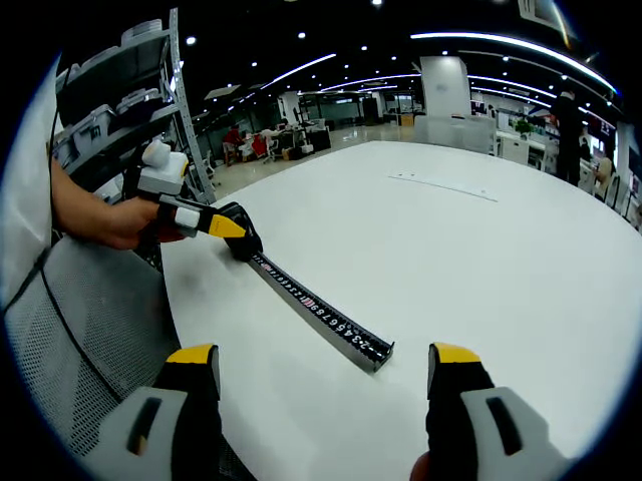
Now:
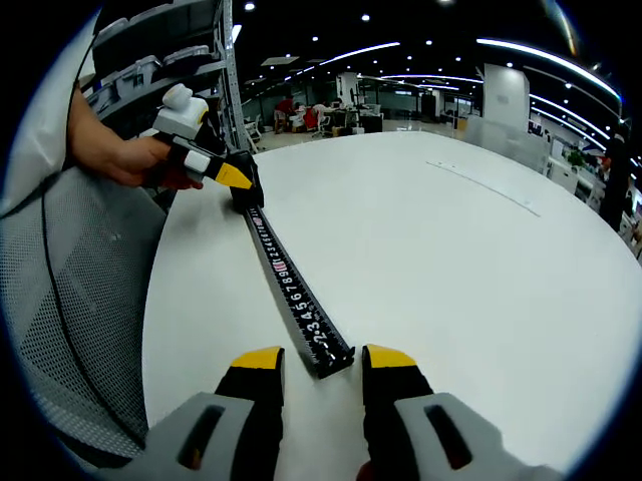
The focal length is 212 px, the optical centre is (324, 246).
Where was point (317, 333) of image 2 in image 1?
[361, 342]
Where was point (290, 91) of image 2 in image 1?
[234, 121]
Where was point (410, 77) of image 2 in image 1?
[349, 85]
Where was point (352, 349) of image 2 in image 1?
[392, 345]
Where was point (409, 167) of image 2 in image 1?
[375, 186]
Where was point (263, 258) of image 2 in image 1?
[289, 299]
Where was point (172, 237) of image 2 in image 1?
[181, 297]
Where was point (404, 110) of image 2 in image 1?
[348, 118]
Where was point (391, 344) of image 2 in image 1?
[412, 334]
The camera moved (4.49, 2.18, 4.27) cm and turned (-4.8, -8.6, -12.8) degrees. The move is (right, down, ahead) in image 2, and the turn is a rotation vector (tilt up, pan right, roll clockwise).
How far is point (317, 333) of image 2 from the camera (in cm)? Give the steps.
Match in image 1: (361, 342)
Lens distortion: too large to triangulate
Estimated depth ≈ 12.8 cm
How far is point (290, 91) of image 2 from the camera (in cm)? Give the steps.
Match in image 1: (234, 121)
Lens distortion: too large to triangulate
Estimated depth ≈ 511.0 cm
